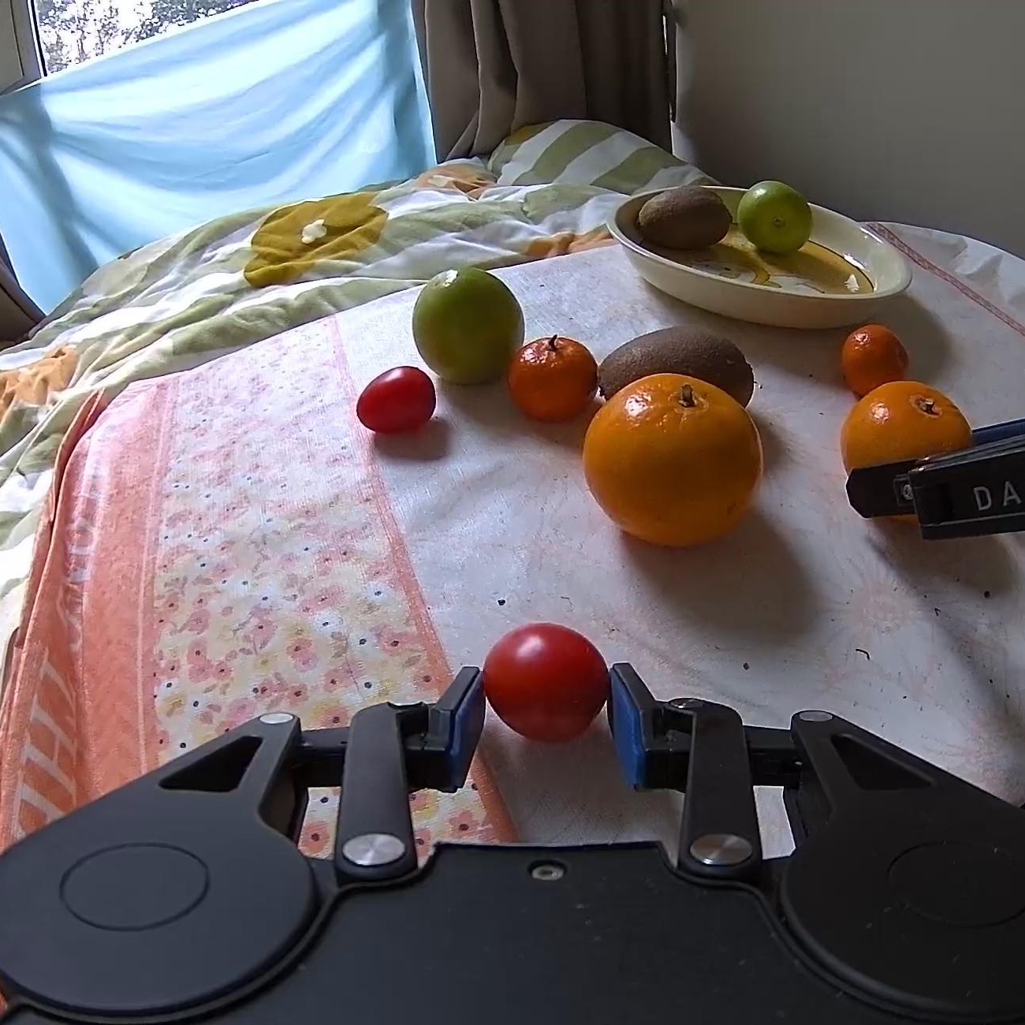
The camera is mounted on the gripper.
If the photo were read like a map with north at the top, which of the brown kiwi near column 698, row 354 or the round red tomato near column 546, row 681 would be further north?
the brown kiwi
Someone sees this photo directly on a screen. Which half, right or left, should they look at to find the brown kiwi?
right
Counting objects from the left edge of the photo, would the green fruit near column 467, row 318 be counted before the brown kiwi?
yes
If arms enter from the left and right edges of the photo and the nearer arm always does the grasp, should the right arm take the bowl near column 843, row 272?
yes
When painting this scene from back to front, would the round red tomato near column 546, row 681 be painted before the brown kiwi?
no
